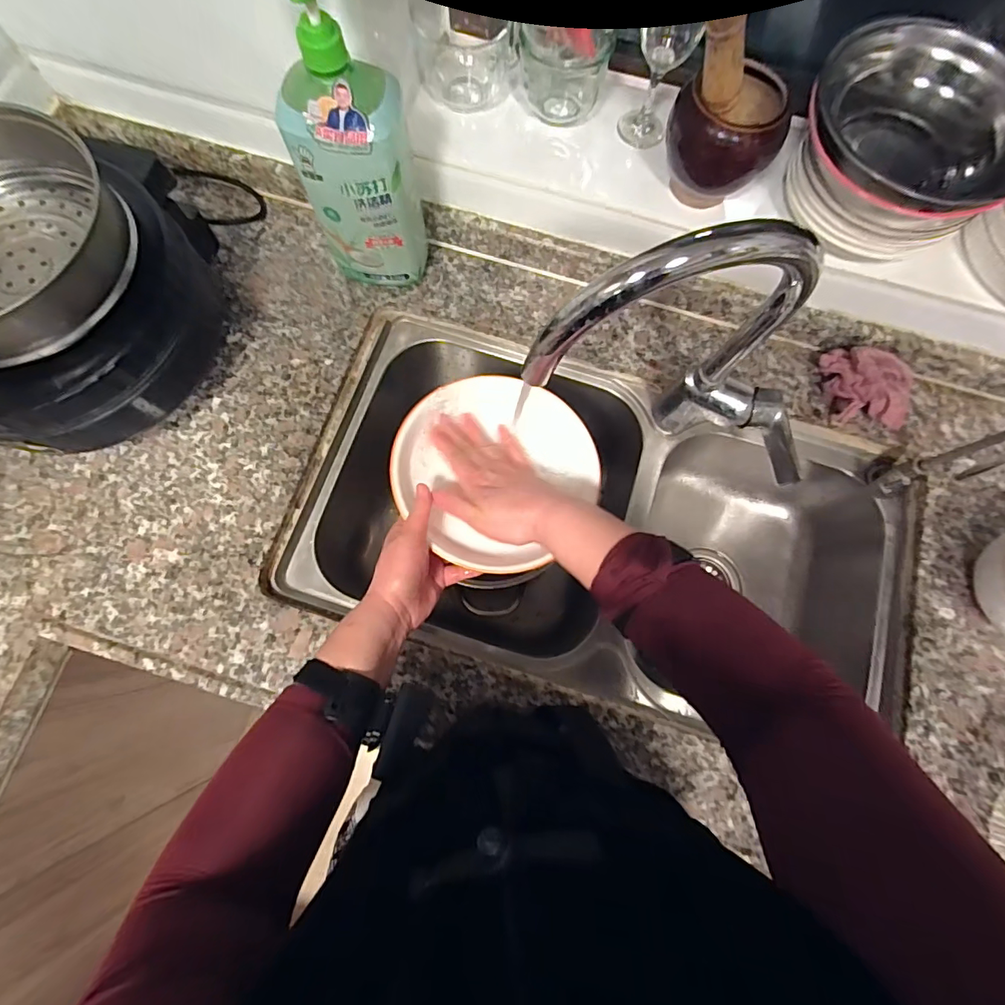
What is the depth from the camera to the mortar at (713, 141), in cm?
49.0
